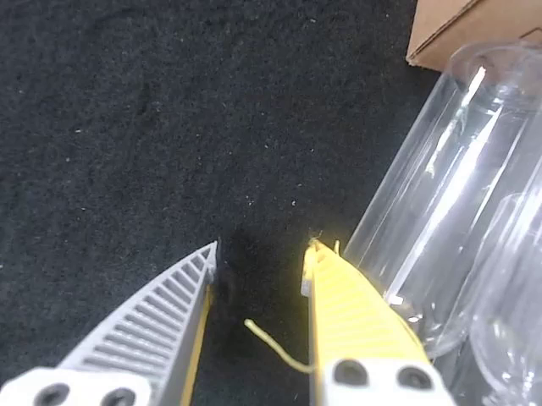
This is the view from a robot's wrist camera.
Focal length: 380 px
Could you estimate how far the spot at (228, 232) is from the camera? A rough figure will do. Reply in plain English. The spot at (228, 232) has a depth from the camera of 15 centimetres.
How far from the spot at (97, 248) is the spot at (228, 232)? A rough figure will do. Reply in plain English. Taking depth into account, the spot at (228, 232) and the spot at (97, 248) are 5 centimetres apart.
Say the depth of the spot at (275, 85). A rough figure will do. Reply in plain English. From the lens, the spot at (275, 85) is about 15 centimetres away.
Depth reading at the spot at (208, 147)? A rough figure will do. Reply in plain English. Looking through the camera, the spot at (208, 147) is about 15 centimetres away.
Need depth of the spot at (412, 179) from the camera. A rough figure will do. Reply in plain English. From the lens, the spot at (412, 179) is about 15 centimetres away.
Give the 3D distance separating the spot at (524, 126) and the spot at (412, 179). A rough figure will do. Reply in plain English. Measured point to point, the spot at (524, 126) and the spot at (412, 179) are 5 centimetres apart.
